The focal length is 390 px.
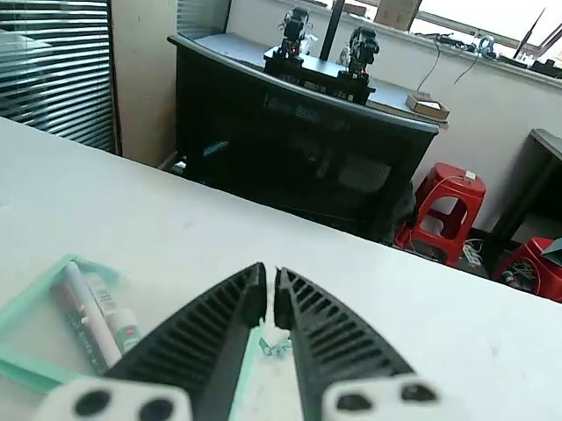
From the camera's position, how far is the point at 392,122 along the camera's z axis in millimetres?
586

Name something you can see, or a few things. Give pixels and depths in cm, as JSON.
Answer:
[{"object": "dark desk", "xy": [299, 132], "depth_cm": 67.0}, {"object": "pouch", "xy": [18, 302], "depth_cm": 36.2}]

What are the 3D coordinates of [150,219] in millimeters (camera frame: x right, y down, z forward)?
(-184, 12, 523)

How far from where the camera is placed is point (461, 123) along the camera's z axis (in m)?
2.052

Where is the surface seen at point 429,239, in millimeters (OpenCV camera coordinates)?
(707, 142, 2005)

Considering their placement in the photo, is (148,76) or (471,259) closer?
(148,76)

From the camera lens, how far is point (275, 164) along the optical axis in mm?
741

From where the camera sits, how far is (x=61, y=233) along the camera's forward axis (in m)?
0.458

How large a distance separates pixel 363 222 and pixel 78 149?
0.518 meters

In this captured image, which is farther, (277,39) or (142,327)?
(277,39)

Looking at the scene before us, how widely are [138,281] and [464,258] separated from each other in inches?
79.62

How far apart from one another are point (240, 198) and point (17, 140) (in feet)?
1.136

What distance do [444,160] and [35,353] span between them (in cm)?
214.9

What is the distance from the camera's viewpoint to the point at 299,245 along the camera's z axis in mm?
564

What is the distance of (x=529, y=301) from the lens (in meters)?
0.603

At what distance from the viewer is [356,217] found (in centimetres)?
77.5

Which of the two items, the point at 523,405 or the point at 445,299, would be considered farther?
the point at 445,299

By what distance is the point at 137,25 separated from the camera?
1166 millimetres
